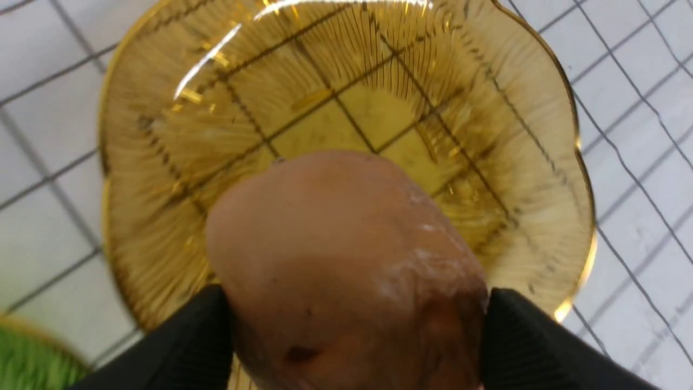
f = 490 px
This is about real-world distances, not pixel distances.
how far apart the point at 245,38 and the point at 260,103
Answer in a sentence.

My estimate is 34 mm.

Between the point at 31,82 and the potato at 346,260, how far is it? Answer in a sentence.

That's roughly 216 mm.

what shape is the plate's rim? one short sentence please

it's roundish with a wavy, scalloped edge.

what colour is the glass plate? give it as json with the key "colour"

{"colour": "amber"}

Which of the potato at 346,260 and the point at 655,194 is the camera farther from? Tell me briefly.

the point at 655,194

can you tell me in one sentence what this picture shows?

a dark gripper is holding a lumpy orange-brown object that looks like a potato over an amber glass plate on a white cloth with dark grid lines, with part of something green at the lower left.

